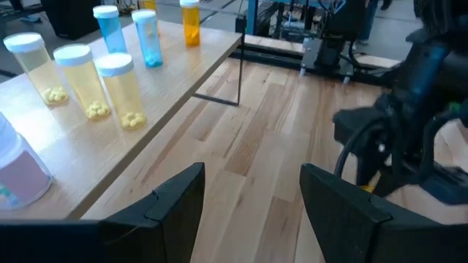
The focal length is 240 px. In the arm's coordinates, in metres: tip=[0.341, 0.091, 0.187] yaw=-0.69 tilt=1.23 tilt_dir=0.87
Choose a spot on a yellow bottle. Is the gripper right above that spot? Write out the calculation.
Yellow bottle: at (114, 64)
Where the gripper would land: below the picture
Offset right in the picture ≈ -0.101 m
Offset up in the picture ≈ 0.097 m
Picture right, in the arm's axes = (cos(yaw), sin(yaw)) = (cos(-0.69), sin(-0.69)) = (0.771, -0.637)
Picture up, in the arm's axes = (-sin(yaw), cos(yaw)) = (0.637, 0.771)
Move = offset right × picture right + offset up × picture up = -0.101 × (0.771, -0.637) + 0.097 × (0.637, 0.771) = (-0.016, 0.139) m
New position = tip + move = (0.341, 0.091) + (-0.016, 0.139) = (0.325, 0.230) m
Distance to move = √((-0.016)² + 0.139²) = 0.140 m
Lined up (within 0.02 m)? 0.140 ≥ 0.02, so no
